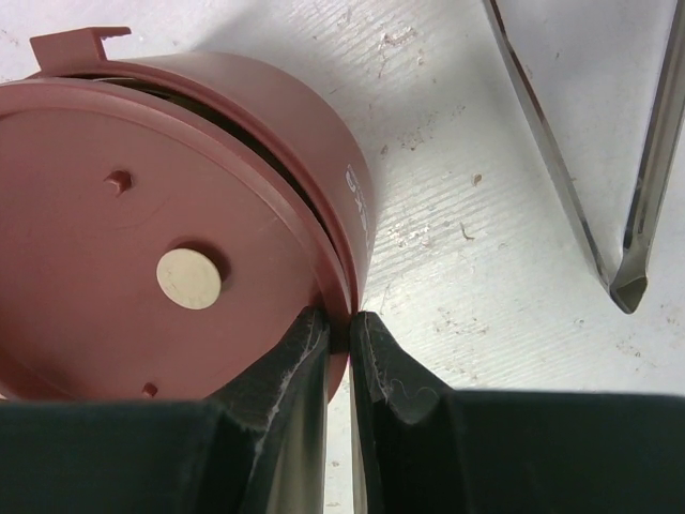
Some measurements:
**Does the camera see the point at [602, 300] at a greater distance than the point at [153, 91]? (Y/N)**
Y

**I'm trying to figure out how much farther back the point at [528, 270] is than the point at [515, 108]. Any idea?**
1.3 inches

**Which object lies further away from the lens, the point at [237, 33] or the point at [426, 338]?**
the point at [426, 338]

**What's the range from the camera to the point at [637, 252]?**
8.7 inches

